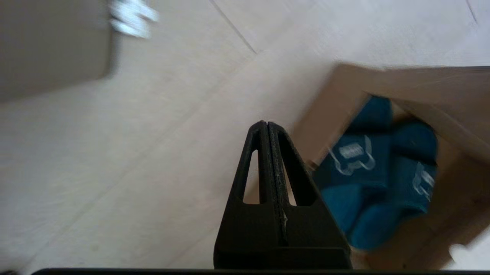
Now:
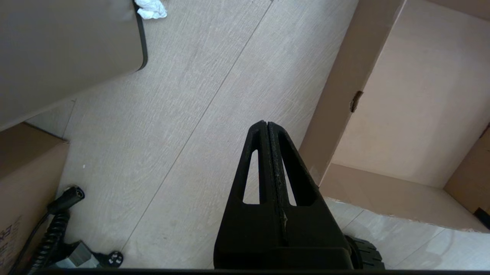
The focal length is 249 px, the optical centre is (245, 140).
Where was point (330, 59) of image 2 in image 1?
[294, 118]
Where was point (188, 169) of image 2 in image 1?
[128, 192]
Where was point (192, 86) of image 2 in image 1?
[154, 110]
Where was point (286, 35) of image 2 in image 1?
[259, 86]
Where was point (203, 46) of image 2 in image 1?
[176, 75]
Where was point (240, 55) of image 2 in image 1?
[211, 93]
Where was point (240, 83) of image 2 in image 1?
[205, 119]
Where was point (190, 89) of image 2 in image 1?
[151, 112]
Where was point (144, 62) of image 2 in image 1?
[106, 70]
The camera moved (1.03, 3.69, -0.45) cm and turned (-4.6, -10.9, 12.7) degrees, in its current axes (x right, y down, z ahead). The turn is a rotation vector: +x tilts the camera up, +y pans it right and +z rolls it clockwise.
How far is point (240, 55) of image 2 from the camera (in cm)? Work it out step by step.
Match in image 1: (211, 93)
Lens distortion: small
With the camera's turn undone = (211, 93) rotated by (4.6, 10.9, -12.7) degrees = (246, 76)
Shift in y = 76 - 55 = 21 px
Pixels from centre = 76 - 140 = -64 px
Depth = (focal length * move down - pixels from centre * move ahead) / shift = (249 * 3.69 - (-64) * (-0.45)) / 21 = (918.81 - 28.8) / 21 = 890.01 / 21 = 42.4 cm
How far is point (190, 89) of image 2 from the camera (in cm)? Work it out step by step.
Match in image 1: (151, 112)
Lens distortion: small
With the camera's turn undone = (151, 112) rotated by (4.6, 10.9, -12.7) degrees = (195, 109)
Shift in y = 109 - 89 = 20 px
Pixels from centre = 109 - 140 = -31 px
Depth = (focal length * move down - pixels from centre * move ahead) / shift = (249 * 3.69 - (-31) * (-0.45)) / 20 = (918.81 - 13.95) / 20 = 904.86 / 20 = 45.2 cm
